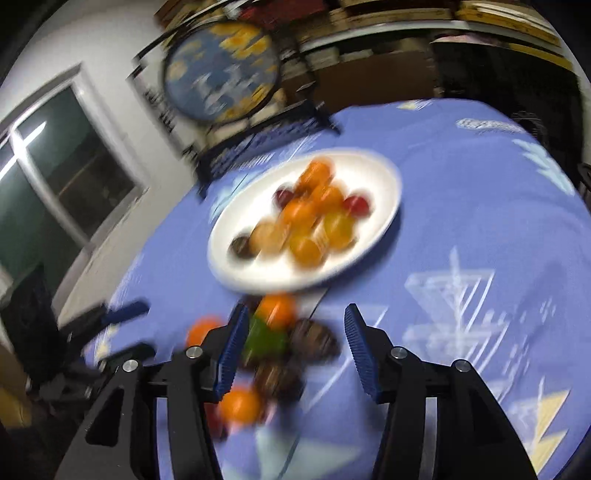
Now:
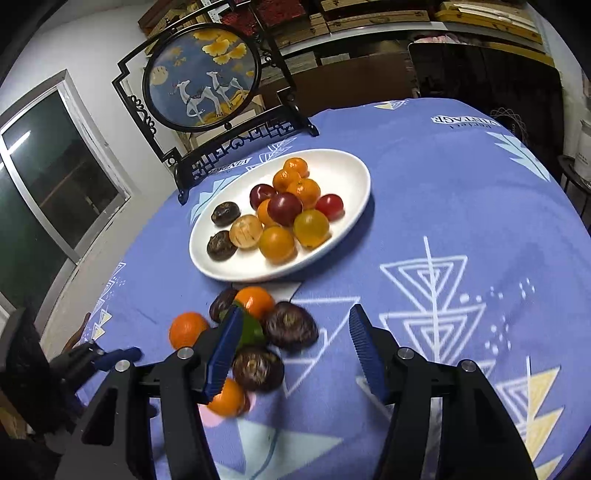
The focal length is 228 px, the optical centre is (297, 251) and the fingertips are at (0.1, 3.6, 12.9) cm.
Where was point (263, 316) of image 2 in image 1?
[286, 327]
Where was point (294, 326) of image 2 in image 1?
[318, 339]
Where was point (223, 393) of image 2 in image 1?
[238, 399]
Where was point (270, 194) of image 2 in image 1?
[295, 198]
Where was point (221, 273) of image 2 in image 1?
[241, 279]
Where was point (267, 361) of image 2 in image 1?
[289, 372]
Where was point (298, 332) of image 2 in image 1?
[322, 345]
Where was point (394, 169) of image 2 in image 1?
[421, 174]
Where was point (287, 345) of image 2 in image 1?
[311, 358]
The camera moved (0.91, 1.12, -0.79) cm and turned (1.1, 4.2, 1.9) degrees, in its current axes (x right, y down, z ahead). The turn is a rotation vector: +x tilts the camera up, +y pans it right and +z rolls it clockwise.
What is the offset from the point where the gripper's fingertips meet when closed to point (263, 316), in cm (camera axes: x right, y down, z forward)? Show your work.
In image 1: (286, 327)
Lens distortion: small
With the camera's turn undone = (286, 327) rotated by (-1.1, -4.2, -1.9) degrees = (272, 333)
Shift in y = 333 − 316 = 17 px
Pixels from centre = 333 − 251 = 82 px
Depth = (focal length × move down − pixels from centre × move ahead) / shift = (228 × 1.12 − 82 × (-0.79)) / 17 = (255.36 − (-64.78)) / 17 = 320.14 / 17 = 18.8 cm
Right of the camera ≈ -2.9 cm
Down from the camera ≈ 5.6 cm
Offset = (right, down, depth) − fingertips = (-2.9, 5.6, 18.8) − (0.1, 3.6, 12.9) = (-3.0, 2.0, 5.9) cm
Between the fingers? no
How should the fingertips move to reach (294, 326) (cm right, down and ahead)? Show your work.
In image 1: (318, 339)
Lens distortion: too large to triangulate
Estimated depth ≈ 17.6 cm
Right of the camera ≈ -0.2 cm
Down from the camera ≈ 6.0 cm
Offset = (right, down, depth) − fingertips = (-0.2, 6.0, 17.6) − (0.1, 3.6, 12.9) = (-0.3, 2.4, 4.7) cm
Between the fingers? no
